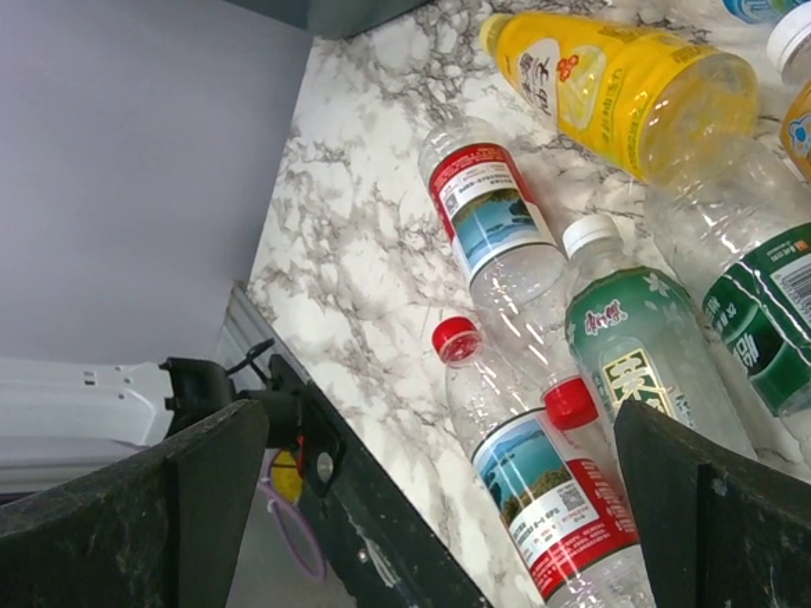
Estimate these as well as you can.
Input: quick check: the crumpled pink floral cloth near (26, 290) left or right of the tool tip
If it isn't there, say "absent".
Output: absent
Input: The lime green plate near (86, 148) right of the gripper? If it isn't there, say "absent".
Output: absent
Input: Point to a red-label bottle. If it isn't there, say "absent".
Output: (552, 499)
